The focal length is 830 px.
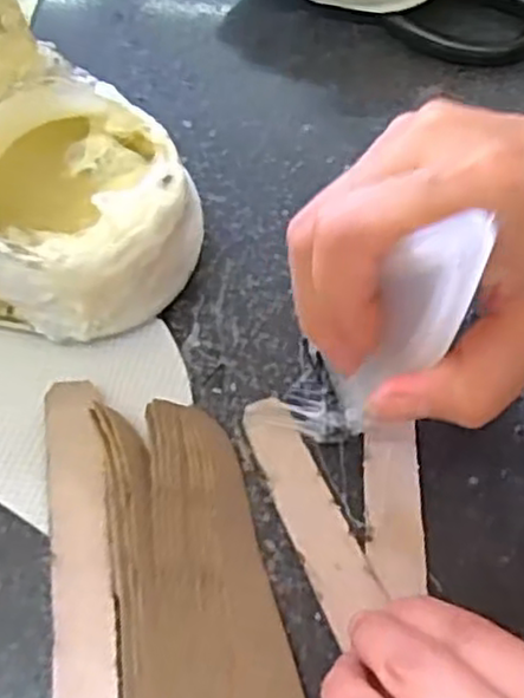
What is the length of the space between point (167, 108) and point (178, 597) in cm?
20.3

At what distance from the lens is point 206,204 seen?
338mm

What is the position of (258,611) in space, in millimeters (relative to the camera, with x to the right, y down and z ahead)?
(-1, 82, 271)

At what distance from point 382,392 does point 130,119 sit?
14.5 centimetres

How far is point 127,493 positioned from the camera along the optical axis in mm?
271

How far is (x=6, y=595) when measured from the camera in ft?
0.913

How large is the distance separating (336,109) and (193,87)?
65 millimetres

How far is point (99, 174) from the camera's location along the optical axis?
306 mm

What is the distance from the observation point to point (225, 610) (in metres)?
0.266

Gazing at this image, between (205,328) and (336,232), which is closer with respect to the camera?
(336,232)

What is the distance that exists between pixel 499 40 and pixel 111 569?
279mm

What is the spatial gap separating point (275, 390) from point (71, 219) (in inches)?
3.82

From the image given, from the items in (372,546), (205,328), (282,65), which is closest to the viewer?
(372,546)

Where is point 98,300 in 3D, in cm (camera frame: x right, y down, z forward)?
(-5.5, -1.7, 28.2)

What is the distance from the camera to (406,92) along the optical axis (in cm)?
35.7

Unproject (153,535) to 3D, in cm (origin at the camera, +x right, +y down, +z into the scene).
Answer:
(-3.4, 5.8, 26.9)

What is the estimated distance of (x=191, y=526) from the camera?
0.273 metres

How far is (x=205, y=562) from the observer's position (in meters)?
0.270

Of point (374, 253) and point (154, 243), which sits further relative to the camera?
point (154, 243)

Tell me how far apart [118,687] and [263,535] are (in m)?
0.064

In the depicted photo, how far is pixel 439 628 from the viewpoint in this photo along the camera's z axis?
0.239m

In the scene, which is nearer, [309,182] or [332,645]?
[332,645]

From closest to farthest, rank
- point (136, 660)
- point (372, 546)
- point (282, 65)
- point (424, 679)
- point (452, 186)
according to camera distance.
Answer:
point (452, 186), point (424, 679), point (136, 660), point (372, 546), point (282, 65)
